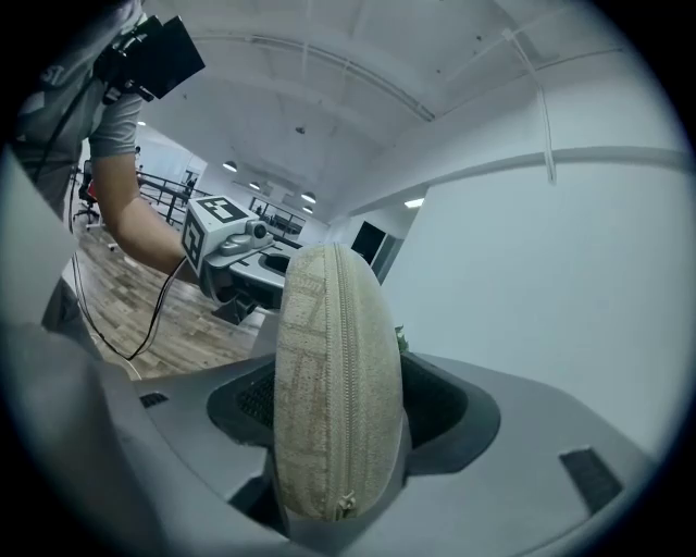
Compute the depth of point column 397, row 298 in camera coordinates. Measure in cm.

Approx. 133.0 centimeters.

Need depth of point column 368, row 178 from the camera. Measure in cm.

Approx. 387.0 centimeters.

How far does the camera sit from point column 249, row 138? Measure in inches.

Approx. 169.9 inches.

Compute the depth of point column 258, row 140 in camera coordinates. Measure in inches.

Approx. 173.1 inches.

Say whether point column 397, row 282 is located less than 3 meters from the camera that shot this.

Yes.

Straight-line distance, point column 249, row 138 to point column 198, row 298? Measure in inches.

Approx. 236.5 inches.

